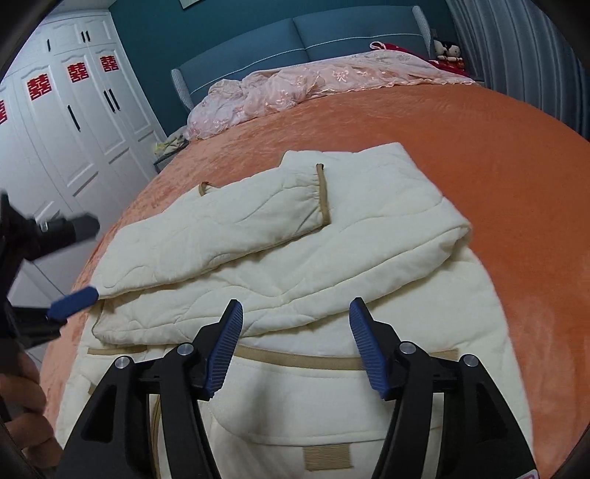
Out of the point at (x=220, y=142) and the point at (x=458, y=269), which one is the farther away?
the point at (x=220, y=142)
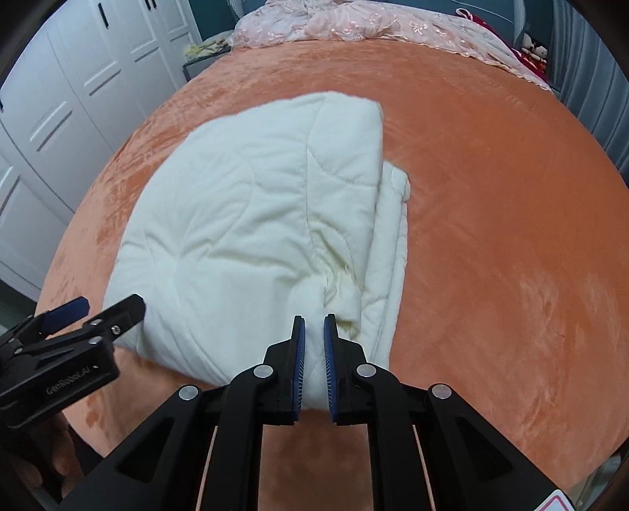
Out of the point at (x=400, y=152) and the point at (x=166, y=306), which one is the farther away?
the point at (x=400, y=152)
